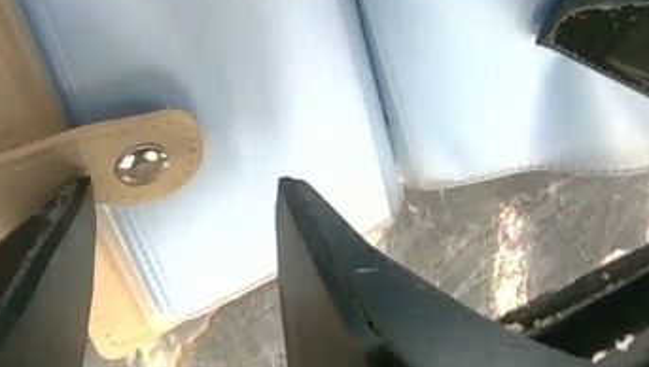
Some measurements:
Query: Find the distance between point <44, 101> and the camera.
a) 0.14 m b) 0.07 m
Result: a) 0.14 m
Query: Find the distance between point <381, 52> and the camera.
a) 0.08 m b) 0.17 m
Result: b) 0.17 m
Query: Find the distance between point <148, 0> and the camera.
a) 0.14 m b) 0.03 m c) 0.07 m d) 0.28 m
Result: a) 0.14 m
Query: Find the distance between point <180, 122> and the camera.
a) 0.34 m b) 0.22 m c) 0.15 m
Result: c) 0.15 m
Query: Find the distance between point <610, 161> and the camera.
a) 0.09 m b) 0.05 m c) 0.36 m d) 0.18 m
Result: d) 0.18 m
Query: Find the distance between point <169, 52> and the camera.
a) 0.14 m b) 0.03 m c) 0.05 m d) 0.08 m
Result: a) 0.14 m
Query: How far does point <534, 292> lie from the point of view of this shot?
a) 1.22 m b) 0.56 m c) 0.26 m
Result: c) 0.26 m
